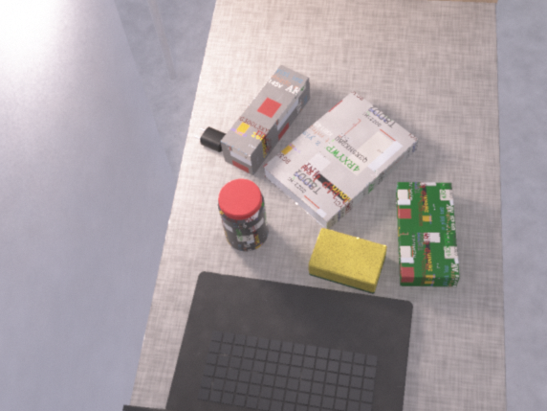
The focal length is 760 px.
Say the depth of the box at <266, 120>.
About 1.36 meters.
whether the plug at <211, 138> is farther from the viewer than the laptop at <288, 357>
Yes.
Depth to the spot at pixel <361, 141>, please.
About 1.36 meters.
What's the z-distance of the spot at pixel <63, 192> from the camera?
About 1.49 meters.
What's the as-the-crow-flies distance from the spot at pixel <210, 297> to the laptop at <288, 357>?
About 0.16 meters.
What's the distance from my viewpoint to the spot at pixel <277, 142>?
About 1.41 meters.
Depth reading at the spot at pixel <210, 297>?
About 1.26 meters.
